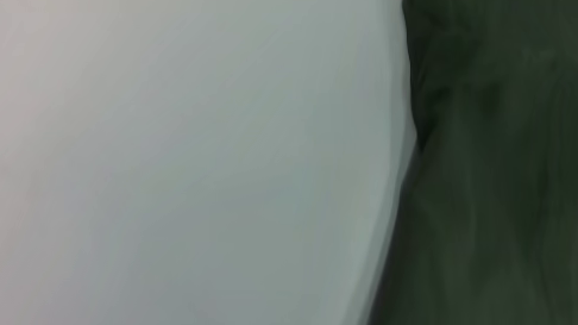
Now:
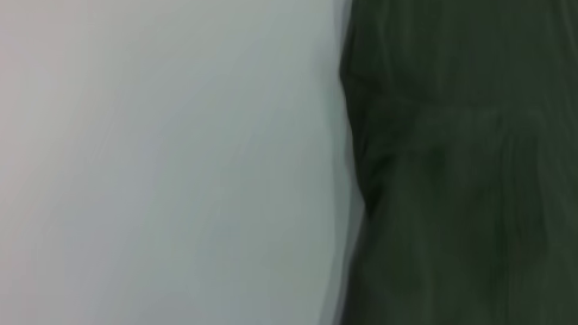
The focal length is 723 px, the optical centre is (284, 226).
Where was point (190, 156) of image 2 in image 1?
[264, 65]
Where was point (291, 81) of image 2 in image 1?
[359, 4]
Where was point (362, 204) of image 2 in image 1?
[416, 134]
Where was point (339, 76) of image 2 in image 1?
[401, 9]
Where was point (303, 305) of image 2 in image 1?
[357, 222]
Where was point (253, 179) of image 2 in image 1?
[319, 95]
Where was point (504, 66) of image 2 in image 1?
[556, 17]
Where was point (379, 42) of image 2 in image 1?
out of view
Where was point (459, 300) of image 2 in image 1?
[499, 238]
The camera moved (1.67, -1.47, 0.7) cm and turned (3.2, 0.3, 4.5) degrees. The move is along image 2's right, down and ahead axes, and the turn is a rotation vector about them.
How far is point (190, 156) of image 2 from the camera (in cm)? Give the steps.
Same point in image 1: (264, 65)
Lens distortion: small
Without the rotation = (264, 65) rotated by (-3.2, -0.3, -4.5) degrees = (250, 109)
Shift in x = 250 - 190 = 60 px
Pixels from centre = 250 - 284 = -34 px
Depth = (focal length × move right - pixels from centre × move ahead) / shift = (723 × 1.67 - (-34) × 0.7) / 60 = (1207.41 - (-23.8)) / 60 = 1231.21 / 60 = 20.5 cm
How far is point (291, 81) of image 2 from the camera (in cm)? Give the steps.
Same point in image 1: (359, 4)
Lens distortion: small
Without the rotation = (359, 4) rotated by (-3.2, -0.3, -4.5) degrees = (338, 43)
Shift in x = 338 - 291 = 47 px
Pixels from centre = 338 - 284 = 54 px
Depth = (focal length × move right - pixels from centre × move ahead) / shift = (723 × 1.67 - 54 × 0.7) / 47 = (1207.41 - 37.8) / 47 = 1169.61 / 47 = 24.9 cm
